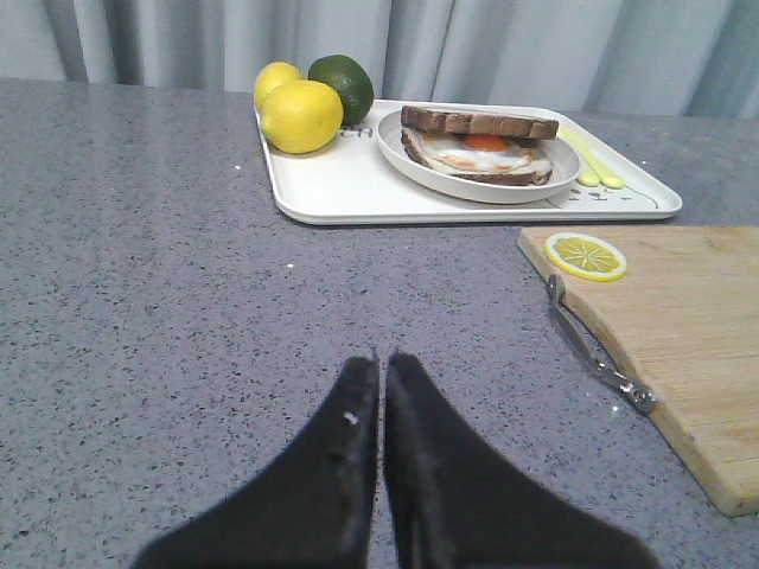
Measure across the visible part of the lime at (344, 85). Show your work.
True span ≈ 7.1 cm
Endpoints: (324, 57), (365, 113)
Apparent span = √((365 - 324)² + (113 - 57)²) = 69 px
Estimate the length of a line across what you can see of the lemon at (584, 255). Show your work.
True span ≈ 6.0 cm
Endpoints: (544, 242), (626, 270)
Apparent span = √((626 - 544)² + (270 - 242)²) = 87 px
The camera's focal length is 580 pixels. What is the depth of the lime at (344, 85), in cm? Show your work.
Distance from the camera = focal length · true span / apparent span = 580 · 7.1 / 69 = 59.7 cm
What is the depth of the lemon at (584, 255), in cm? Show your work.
Distance from the camera = focal length · true span / apparent span = 580 · 6.0 / 87 = 40.0 cm
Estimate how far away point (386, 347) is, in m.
0.335
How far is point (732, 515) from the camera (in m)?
0.271
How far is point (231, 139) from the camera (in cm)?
56.2
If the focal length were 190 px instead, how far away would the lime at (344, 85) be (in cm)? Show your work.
Distance from the camera = focal length · true span / apparent span = 190 · 7.1 / 69 = 19.6 cm
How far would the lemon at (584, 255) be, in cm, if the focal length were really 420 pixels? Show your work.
Distance from the camera = focal length · true span / apparent span = 420 · 6.0 / 87 = 29.0 cm
